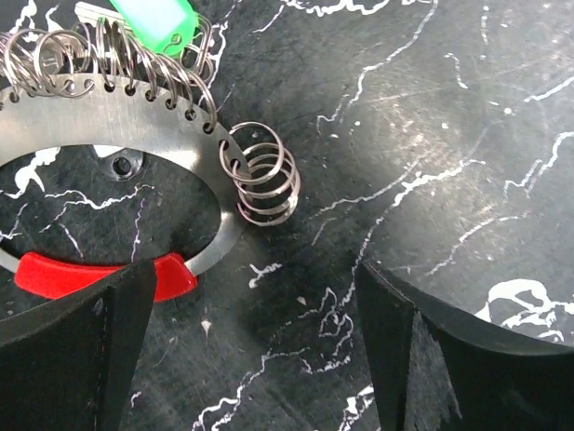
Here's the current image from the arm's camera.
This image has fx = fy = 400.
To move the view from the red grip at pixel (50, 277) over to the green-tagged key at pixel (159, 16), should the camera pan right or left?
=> right
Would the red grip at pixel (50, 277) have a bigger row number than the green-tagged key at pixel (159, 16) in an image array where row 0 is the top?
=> yes
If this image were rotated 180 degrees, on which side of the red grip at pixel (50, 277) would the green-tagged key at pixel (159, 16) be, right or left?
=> left
